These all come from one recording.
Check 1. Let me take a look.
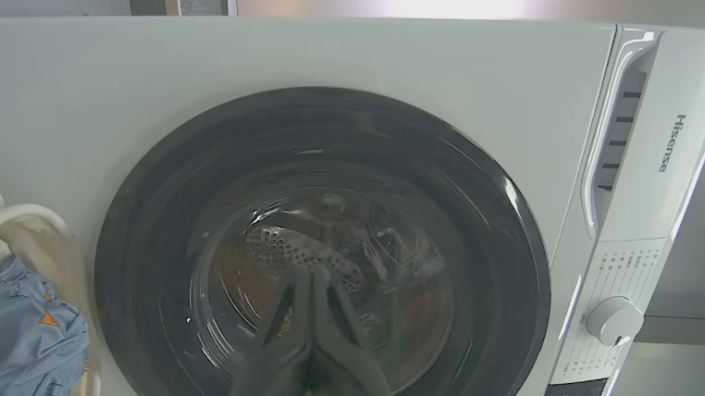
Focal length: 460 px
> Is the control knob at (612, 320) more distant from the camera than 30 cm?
yep
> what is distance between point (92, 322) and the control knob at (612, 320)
56.4 cm
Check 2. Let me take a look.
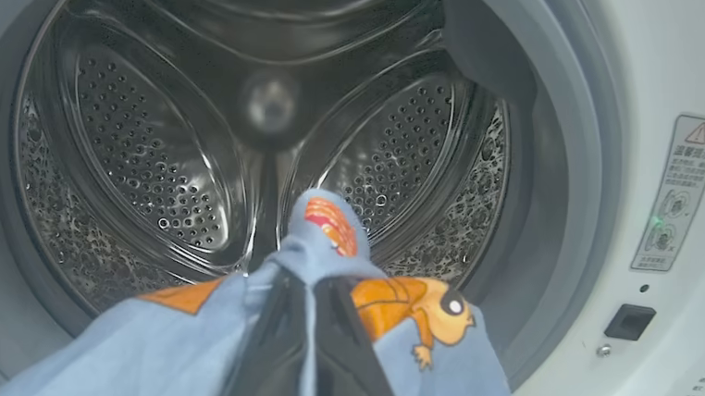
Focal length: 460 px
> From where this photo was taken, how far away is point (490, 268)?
27.7 cm
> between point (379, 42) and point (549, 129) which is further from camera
point (379, 42)
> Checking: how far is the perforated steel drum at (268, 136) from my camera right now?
51.1 cm
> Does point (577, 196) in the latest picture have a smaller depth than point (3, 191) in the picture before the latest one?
yep
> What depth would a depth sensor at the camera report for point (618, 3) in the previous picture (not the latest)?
109.0 cm
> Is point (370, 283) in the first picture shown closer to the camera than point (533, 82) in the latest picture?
nope
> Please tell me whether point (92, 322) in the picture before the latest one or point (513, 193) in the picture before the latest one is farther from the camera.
point (92, 322) in the picture before the latest one
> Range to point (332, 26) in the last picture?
46.7 cm
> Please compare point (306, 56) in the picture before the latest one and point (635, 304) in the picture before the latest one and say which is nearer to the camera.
point (306, 56) in the picture before the latest one
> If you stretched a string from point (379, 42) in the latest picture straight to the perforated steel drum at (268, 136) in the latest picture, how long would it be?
15.5 cm
